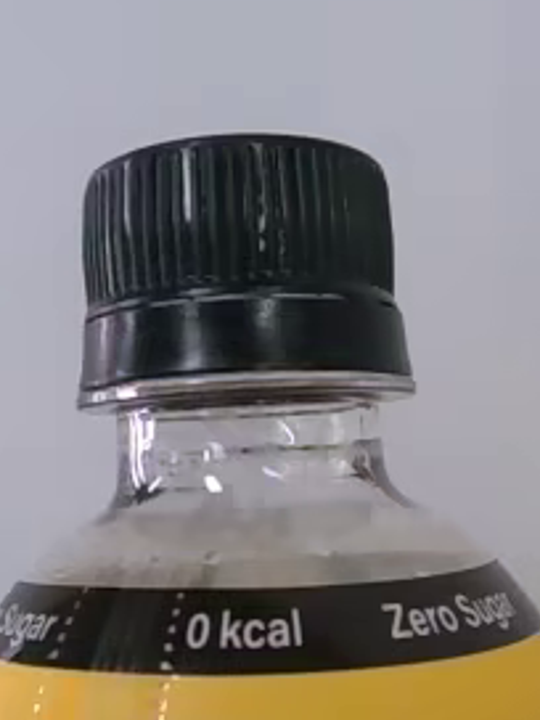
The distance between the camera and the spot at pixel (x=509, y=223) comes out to 380 millimetres.
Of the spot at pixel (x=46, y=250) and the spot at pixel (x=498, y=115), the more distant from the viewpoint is the spot at pixel (x=46, y=250).
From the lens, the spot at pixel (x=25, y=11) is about 452 millimetres away.
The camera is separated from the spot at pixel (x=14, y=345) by 503 millimetres.
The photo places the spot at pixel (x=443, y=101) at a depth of 383 millimetres.
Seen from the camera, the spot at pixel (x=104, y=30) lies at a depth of 439 millimetres.
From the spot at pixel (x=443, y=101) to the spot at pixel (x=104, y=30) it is 145 millimetres.
